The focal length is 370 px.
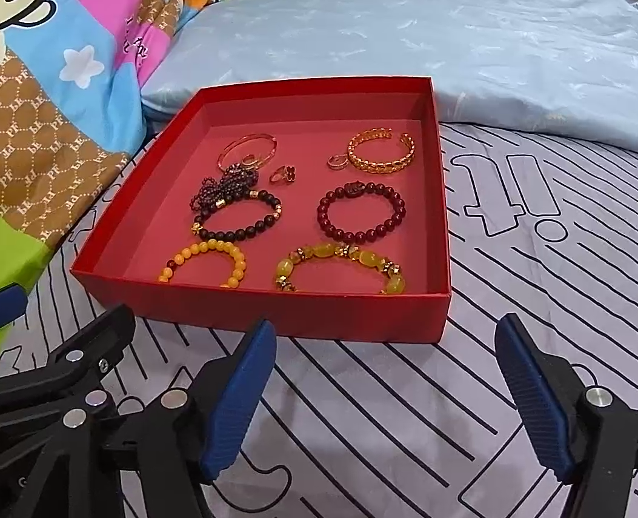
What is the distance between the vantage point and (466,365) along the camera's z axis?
18.9cm

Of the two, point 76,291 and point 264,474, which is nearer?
point 264,474

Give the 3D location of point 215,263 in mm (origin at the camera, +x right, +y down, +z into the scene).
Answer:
(-75, 4, 264)

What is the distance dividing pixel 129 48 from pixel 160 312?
16.87 inches

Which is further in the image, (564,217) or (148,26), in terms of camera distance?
(148,26)

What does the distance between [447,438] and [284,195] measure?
8.43 inches

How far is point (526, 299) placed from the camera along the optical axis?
0.674ft

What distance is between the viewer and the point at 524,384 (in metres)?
0.080

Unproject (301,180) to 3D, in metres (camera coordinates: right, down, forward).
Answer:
(-0.015, -0.064, 0.309)

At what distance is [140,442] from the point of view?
0.216 ft

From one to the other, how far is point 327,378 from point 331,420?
24mm

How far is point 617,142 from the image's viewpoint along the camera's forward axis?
272 mm

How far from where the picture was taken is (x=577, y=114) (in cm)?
27.6

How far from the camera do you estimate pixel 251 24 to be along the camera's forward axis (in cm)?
51.6

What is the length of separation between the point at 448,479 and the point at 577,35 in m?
0.624

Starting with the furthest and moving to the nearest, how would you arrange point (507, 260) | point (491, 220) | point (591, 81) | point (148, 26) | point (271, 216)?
1. point (148, 26)
2. point (591, 81)
3. point (271, 216)
4. point (491, 220)
5. point (507, 260)

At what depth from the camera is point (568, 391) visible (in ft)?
0.216

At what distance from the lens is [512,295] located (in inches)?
8.24

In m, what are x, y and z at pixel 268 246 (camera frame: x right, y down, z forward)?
(-0.036, -0.008, 0.267)

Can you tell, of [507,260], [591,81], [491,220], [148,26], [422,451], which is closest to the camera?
[422,451]

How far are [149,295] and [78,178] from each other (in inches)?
9.48

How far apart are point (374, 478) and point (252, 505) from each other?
0.212ft
